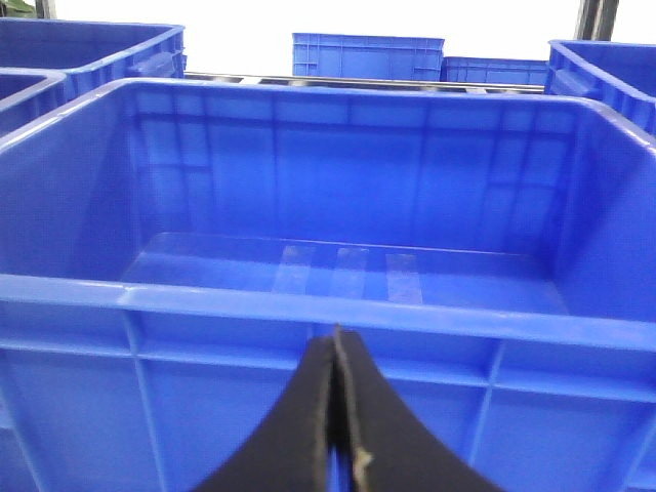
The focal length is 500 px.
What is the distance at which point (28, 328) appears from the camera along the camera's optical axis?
0.199 meters

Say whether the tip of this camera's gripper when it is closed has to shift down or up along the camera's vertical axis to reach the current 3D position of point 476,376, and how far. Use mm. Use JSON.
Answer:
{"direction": "down", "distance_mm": 22}

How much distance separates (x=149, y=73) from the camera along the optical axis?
61.3 cm

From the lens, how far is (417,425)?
0.253 feet

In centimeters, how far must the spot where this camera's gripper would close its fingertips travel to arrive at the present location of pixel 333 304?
6.9

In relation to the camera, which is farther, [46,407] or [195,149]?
[195,149]

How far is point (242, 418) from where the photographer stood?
21.8 centimetres

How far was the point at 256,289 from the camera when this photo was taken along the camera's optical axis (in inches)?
18.00

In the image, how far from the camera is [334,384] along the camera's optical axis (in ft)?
0.303

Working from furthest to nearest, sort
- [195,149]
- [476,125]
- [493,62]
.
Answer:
[493,62]
[195,149]
[476,125]

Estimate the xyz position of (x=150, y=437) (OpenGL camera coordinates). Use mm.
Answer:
(-77, -89, -224)

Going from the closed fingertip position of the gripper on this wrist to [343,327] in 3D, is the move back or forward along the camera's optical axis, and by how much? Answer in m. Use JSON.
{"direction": "forward", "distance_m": 0.064}

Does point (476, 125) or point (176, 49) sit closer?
point (476, 125)

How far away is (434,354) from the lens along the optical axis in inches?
7.44

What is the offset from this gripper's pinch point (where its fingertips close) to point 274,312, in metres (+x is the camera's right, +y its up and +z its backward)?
(-0.021, 0.004, -0.064)

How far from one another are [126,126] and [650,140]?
1.372 ft

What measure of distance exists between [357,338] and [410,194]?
38.8cm

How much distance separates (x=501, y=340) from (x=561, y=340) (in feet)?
0.062

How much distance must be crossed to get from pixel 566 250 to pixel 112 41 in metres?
0.687

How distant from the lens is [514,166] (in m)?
0.465

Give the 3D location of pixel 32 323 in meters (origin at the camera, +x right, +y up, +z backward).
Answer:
(-0.113, -0.034, -0.197)

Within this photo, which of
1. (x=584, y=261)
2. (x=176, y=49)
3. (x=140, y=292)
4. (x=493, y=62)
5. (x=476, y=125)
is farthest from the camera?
(x=493, y=62)

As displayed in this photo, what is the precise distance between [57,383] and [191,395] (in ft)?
0.184

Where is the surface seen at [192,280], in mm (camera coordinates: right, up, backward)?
(-122, -42, -466)

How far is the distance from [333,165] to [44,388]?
12.56 inches

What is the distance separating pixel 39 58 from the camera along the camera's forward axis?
786mm

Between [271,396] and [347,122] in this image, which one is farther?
[347,122]
